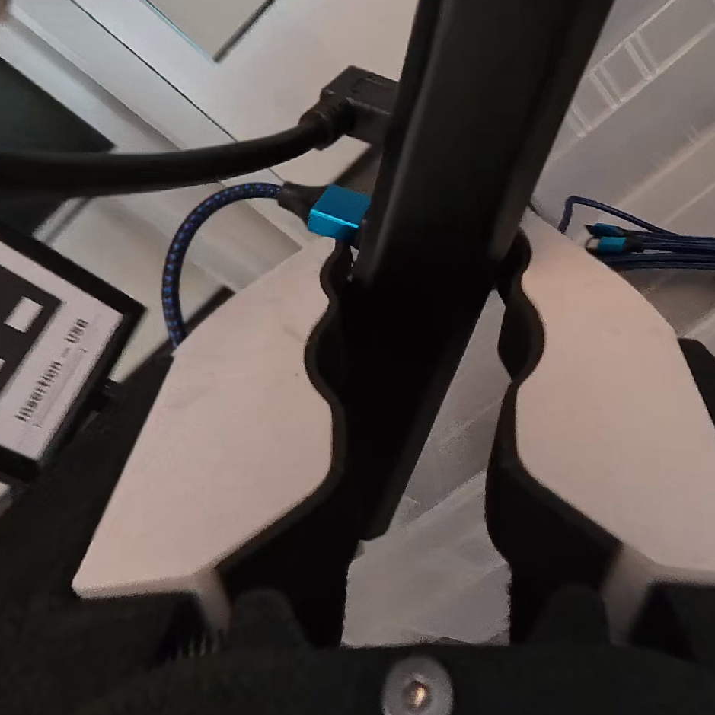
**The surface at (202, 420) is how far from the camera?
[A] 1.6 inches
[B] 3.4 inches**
B

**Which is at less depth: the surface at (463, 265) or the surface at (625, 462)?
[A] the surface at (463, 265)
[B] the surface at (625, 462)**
B

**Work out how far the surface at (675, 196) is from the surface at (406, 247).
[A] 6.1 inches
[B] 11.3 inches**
B

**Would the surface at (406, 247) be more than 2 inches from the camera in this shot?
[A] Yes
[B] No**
A

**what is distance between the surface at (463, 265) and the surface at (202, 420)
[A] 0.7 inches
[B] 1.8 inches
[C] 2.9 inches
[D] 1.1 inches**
B

